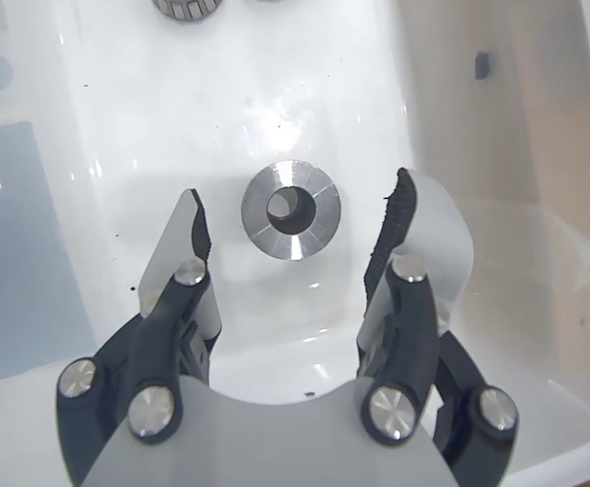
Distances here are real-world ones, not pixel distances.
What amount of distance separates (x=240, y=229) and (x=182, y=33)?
0.10 m

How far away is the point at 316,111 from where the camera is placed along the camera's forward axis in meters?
0.16

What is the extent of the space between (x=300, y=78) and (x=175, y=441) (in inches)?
6.19

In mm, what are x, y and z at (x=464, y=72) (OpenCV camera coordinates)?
(71, -71, 125)

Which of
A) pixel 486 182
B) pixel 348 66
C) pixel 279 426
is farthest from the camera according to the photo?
pixel 348 66

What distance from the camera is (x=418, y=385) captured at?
0.223 feet

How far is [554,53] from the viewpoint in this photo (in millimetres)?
86

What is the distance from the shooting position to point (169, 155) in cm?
16.0

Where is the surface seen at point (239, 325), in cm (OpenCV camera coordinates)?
(-3.2, 4.5, 18.5)

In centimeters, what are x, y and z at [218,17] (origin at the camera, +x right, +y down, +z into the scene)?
(-4.0, -11.5, 14.7)

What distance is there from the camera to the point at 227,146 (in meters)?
0.16

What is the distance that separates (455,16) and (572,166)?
7.6 cm

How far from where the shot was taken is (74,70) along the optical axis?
0.14 m

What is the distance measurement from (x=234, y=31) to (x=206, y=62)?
0.02 m

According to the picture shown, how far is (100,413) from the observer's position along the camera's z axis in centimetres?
7.1

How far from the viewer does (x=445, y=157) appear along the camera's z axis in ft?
0.51

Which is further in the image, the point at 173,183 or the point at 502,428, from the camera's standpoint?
the point at 173,183

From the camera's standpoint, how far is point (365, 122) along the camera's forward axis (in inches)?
6.58

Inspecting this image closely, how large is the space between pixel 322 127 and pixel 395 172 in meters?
0.05

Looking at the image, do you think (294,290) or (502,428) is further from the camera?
(294,290)

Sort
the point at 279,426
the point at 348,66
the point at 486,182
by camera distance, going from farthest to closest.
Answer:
the point at 348,66 > the point at 486,182 > the point at 279,426

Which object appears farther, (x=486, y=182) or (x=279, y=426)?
(x=486, y=182)
